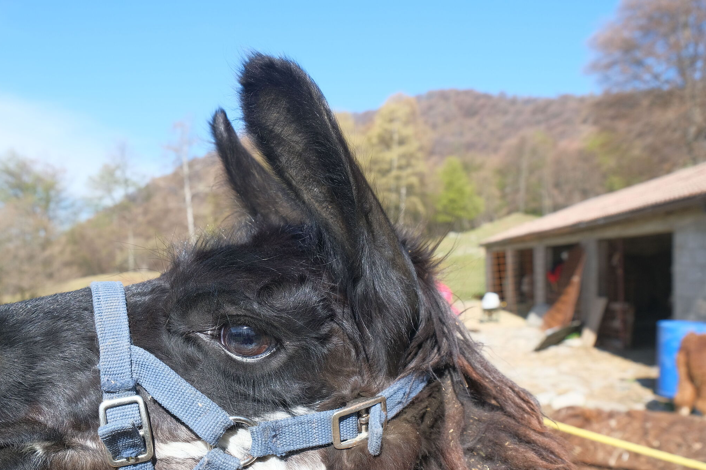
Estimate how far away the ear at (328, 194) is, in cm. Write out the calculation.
Endpoints: (251, 55), (406, 353)
Actual size ≈ 23.0 cm
Size in pixels = √((406 − 251)² + (353 − 55)²) = 336 px
Focal length ≈ 630 px
Depth = focal length × actual size / size in pixels = 630 × 23.0 / 336 = 43.1 cm
